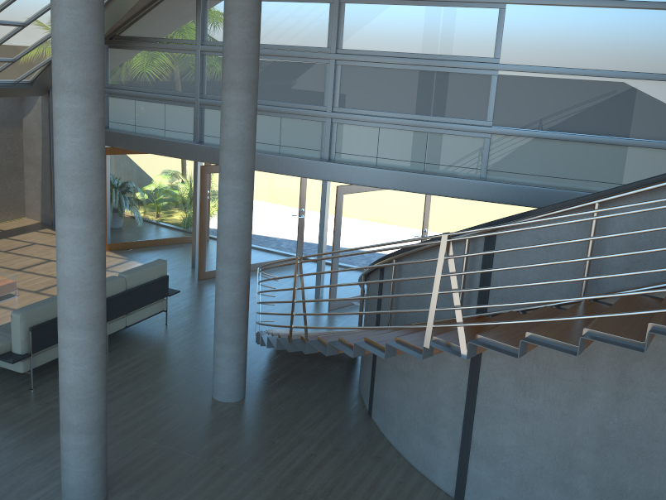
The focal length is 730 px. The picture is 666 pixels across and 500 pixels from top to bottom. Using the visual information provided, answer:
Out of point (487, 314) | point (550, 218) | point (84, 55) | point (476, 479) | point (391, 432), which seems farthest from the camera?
point (391, 432)

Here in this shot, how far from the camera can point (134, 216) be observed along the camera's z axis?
46.0 ft

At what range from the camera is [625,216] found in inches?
208

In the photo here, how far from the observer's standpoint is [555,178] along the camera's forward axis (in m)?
10.4

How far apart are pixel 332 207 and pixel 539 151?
9422mm

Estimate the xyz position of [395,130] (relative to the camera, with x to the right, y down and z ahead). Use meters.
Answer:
(0.94, -1.80, 11.00)

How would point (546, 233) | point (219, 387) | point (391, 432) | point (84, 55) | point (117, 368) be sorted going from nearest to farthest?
point (84, 55)
point (546, 233)
point (391, 432)
point (219, 387)
point (117, 368)

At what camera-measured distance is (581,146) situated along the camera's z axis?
10.2 m

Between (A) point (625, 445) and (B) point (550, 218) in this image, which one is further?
(A) point (625, 445)

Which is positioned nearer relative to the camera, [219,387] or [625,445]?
[625,445]

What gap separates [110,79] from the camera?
534 inches

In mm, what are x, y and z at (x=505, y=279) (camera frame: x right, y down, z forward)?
(1408, 239, 6045)

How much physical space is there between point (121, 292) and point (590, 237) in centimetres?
674

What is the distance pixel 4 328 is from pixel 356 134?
5696 mm

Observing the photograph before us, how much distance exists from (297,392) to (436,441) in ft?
7.28

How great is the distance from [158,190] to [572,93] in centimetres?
791

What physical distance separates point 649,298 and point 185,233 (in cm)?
1100

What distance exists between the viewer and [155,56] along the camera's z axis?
12.8m

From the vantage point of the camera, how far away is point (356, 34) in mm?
10925

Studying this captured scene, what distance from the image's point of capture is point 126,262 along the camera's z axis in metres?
13.2

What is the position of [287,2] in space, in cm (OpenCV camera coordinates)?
(-71, -385, 1129)

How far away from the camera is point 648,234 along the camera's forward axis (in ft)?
17.1

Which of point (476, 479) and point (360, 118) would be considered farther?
point (360, 118)
